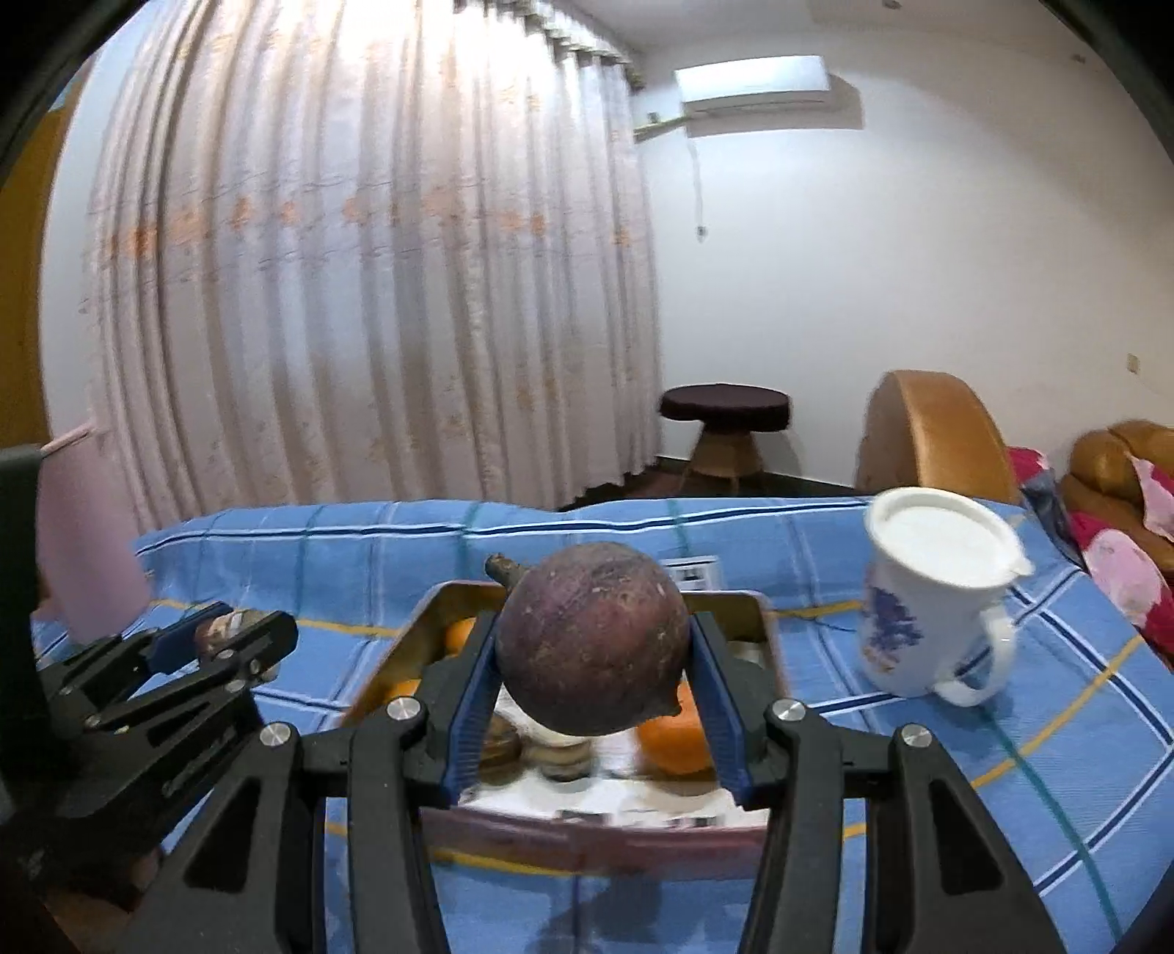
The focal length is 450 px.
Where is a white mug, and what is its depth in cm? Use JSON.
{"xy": [947, 558], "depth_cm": 17.2}
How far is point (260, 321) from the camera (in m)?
0.799
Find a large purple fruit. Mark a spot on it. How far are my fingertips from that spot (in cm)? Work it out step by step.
Where the fingertips would meet: at (595, 629), depth ≈ 12.9 cm
Large purple fruit: at (593, 627), depth ≈ 9.7 cm
Ahead = object depth − fingertip depth = 9.7 − 12.9 = -3.2 cm
Right of the fingertips ≈ -0.1 cm
Down from the fingertips ≈ -1.0 cm
Total distance = √(ahead² + right² + down²) = √((-3.2)² + (-0.1)² + (-1.0)²) = 3.4 cm
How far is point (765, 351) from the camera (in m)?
2.150
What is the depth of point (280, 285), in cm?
84.6
